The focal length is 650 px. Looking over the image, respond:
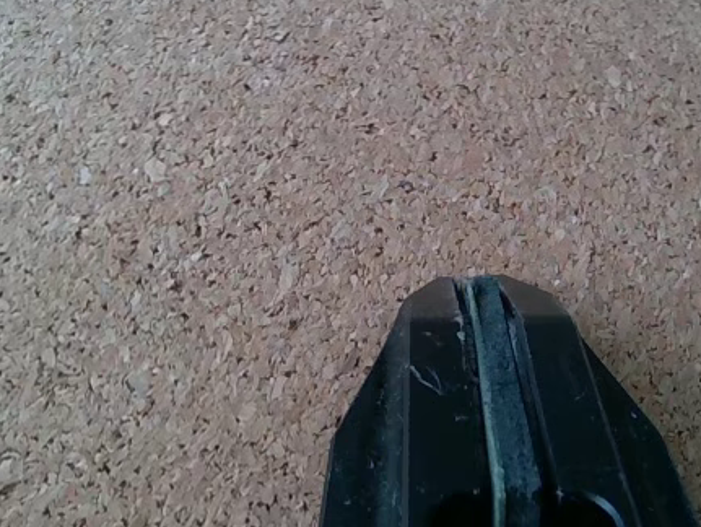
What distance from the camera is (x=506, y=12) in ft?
0.406

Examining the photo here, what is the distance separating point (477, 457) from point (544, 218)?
5.7 cm

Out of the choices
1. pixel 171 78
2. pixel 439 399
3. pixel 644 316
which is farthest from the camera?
pixel 171 78

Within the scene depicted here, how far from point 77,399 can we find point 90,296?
0.017 meters

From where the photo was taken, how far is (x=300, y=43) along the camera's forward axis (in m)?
0.124

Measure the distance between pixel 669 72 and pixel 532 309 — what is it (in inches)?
2.61

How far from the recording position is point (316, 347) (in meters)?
0.102

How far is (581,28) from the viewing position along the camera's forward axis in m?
0.121

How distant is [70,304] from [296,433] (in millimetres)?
43

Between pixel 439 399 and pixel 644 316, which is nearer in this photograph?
pixel 439 399

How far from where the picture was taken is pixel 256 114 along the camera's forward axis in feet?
0.390

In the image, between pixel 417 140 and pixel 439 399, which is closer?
pixel 439 399

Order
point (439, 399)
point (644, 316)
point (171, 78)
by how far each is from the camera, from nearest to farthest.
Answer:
1. point (439, 399)
2. point (644, 316)
3. point (171, 78)

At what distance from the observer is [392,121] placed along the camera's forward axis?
0.382 feet

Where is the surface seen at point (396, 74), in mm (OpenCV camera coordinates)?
(9, -36, 120)

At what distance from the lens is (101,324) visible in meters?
0.107

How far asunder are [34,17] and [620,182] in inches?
4.65

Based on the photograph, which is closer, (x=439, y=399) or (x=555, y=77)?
(x=439, y=399)

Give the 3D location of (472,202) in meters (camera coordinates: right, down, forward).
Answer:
(0.021, -0.011, 0.109)

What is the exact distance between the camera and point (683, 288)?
3.96 inches

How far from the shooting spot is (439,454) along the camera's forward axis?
0.202 ft

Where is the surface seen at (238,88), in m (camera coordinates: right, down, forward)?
(-0.021, -0.033, 0.121)
